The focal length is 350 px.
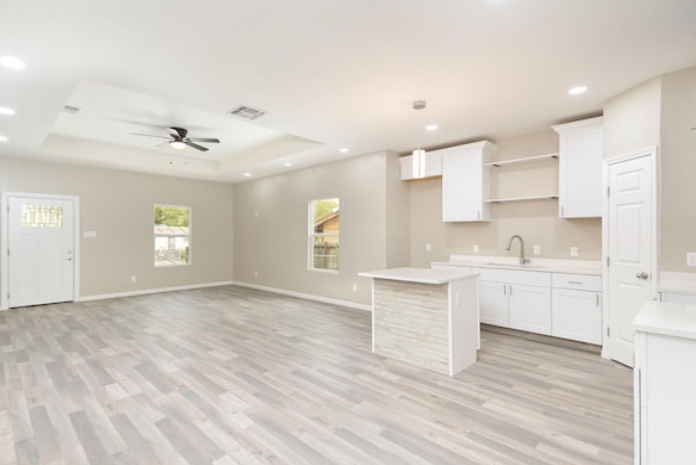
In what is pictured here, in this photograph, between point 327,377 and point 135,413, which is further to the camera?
point 327,377

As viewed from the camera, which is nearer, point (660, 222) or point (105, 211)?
point (660, 222)

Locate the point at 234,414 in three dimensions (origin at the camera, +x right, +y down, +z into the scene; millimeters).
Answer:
(-828, 1317, 2550)

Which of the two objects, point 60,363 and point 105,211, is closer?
point 60,363

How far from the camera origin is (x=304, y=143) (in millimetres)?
5854

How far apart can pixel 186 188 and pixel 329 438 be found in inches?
295

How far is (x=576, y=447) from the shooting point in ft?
7.12

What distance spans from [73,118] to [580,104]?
6490 mm

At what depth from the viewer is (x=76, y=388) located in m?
2.94

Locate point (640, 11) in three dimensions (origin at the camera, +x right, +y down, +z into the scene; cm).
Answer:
(186, -141, 226)

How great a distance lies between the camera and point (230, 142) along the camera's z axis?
6295 millimetres

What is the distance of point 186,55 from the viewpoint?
2.74m

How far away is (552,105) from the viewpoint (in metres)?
3.87

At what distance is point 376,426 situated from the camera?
2402mm

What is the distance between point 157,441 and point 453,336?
8.02ft

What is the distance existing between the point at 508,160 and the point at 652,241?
2228 mm

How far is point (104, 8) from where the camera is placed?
2.14m

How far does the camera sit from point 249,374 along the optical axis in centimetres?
326

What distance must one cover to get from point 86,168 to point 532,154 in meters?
7.91

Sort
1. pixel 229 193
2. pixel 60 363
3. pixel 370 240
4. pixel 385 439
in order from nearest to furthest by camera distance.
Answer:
pixel 385 439
pixel 60 363
pixel 370 240
pixel 229 193

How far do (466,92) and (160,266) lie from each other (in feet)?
24.0

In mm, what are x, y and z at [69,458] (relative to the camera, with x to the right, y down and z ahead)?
(-1622, 1313, 2029)

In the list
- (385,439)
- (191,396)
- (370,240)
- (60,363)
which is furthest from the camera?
(370,240)
